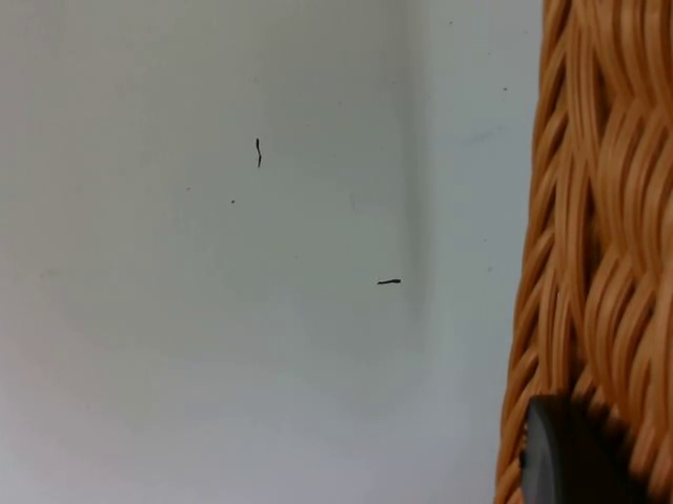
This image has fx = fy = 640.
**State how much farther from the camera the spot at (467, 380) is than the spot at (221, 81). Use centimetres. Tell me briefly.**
8 cm farther.

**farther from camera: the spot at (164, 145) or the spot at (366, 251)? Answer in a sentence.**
The farther one is the spot at (366, 251).

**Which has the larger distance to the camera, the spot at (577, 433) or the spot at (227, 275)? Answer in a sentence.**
The spot at (227, 275), it's more distant.

